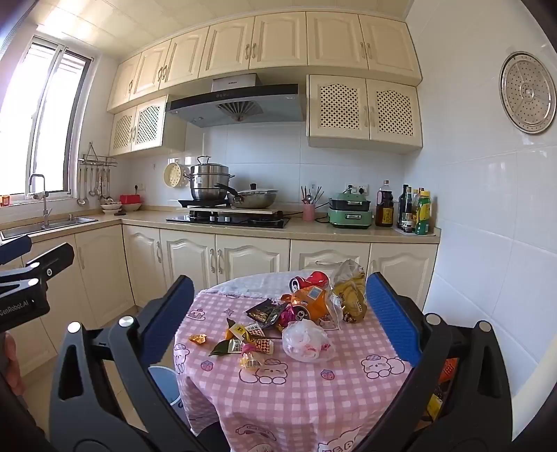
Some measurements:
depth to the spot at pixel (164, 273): 1.23 meters
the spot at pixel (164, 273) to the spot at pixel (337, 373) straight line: 1.29 meters
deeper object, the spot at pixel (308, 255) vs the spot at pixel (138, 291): The spot at pixel (138, 291)
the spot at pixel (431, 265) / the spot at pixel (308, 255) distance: 0.70 meters
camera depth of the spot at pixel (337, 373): 0.27 meters
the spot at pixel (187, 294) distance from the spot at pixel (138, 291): 1.68 meters
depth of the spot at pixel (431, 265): 0.95 meters
